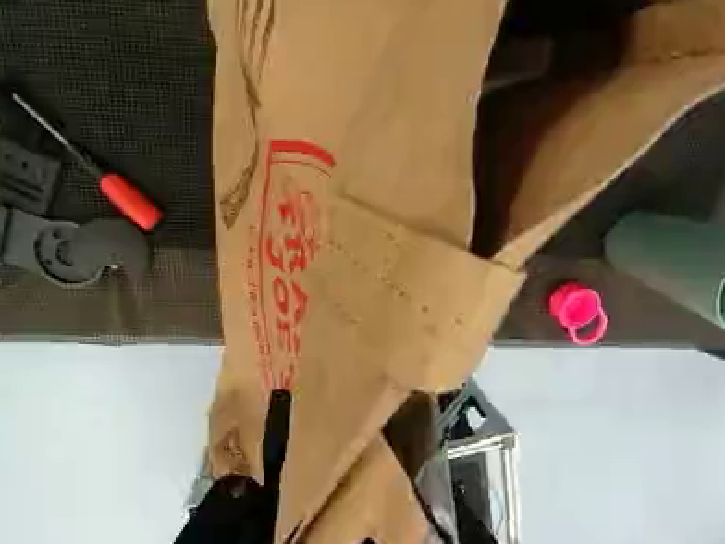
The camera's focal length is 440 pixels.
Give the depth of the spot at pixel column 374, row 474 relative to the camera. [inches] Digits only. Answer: 4.0
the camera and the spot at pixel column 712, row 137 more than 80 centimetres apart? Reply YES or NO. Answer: NO
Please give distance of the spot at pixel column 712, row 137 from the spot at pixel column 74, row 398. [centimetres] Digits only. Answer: 146.4
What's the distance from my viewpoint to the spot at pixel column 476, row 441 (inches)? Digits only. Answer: 29.2
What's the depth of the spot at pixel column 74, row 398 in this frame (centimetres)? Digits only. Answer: 117.7
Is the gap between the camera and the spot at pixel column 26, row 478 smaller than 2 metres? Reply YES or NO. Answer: YES
